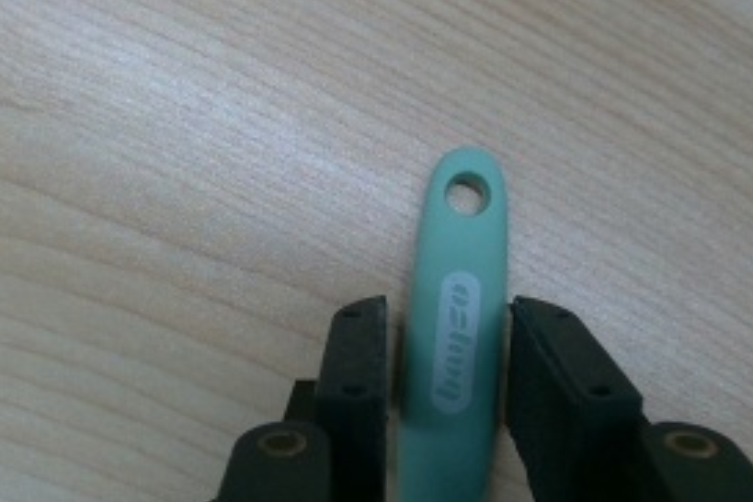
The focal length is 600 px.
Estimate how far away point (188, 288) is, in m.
0.112
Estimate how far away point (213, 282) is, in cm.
11.2
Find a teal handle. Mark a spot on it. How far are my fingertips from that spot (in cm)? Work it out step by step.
Where the fingertips would meet: pixel (446, 343), depth ≈ 11.2 cm
Teal handle: pixel (459, 279), depth ≈ 9.0 cm
Ahead = object depth - fingertip depth = 9.0 - 11.2 = -2.2 cm
Right of the fingertips ≈ 0.0 cm
Down from the fingertips ≈ -1.1 cm
Total distance = √(ahead² + right² + down²) = √((-2.2)² + 0.0² + (-1.1)²) = 2.5 cm
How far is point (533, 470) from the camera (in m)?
0.085
